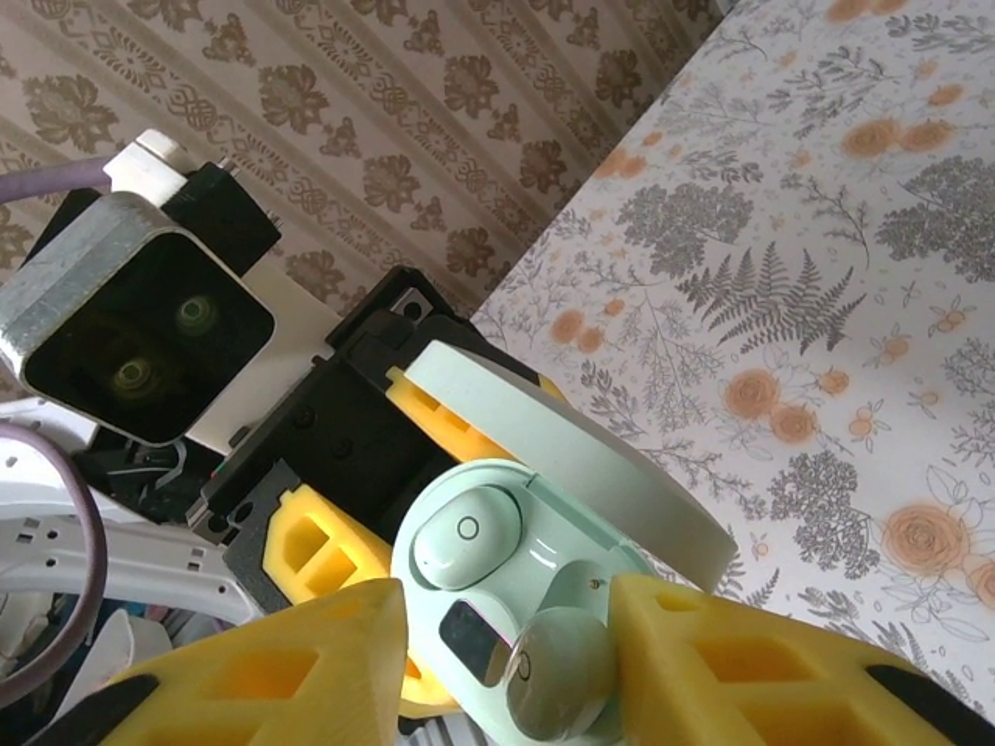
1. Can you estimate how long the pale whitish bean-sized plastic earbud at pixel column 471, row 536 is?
0.022 m
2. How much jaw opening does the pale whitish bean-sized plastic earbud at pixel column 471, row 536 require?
0.014 m
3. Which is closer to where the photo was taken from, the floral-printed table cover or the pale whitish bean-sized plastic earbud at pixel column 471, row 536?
the pale whitish bean-sized plastic earbud
